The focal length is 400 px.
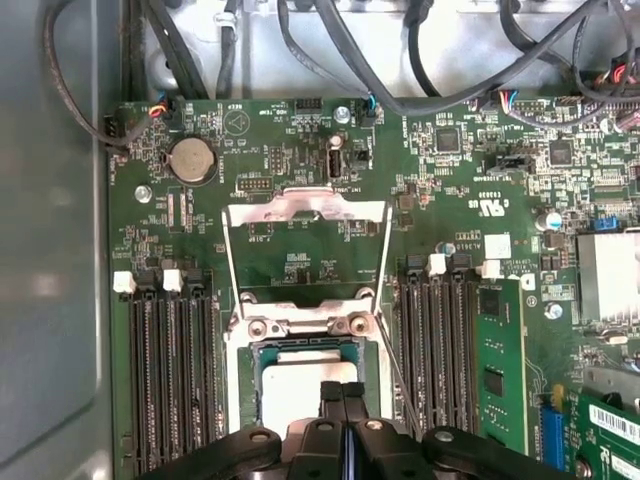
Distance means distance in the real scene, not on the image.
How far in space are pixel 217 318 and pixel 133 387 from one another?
0.157ft

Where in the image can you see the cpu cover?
(305,208)

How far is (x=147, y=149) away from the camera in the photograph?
0.606 feet

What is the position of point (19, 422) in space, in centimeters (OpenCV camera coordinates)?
(-9.4, 5.6, 12.3)

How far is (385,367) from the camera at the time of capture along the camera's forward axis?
0.608 feet

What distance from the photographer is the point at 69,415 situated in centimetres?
15.0

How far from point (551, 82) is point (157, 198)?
213 millimetres

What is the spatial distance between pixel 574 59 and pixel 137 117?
212 mm

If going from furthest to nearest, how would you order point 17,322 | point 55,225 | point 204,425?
point 204,425, point 55,225, point 17,322

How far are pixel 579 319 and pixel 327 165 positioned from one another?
145mm

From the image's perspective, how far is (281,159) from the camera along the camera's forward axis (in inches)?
7.42

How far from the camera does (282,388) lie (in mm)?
175

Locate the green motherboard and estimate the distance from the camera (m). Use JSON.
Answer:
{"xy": [299, 141], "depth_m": 0.190}

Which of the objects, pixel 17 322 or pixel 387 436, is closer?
pixel 387 436

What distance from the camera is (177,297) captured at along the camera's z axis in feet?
0.581

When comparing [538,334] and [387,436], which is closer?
[387,436]

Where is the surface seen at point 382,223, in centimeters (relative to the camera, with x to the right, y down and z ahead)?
(3.1, -1.0, 19.0)

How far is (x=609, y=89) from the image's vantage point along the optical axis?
0.195 meters

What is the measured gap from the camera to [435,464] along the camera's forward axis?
0.098 m
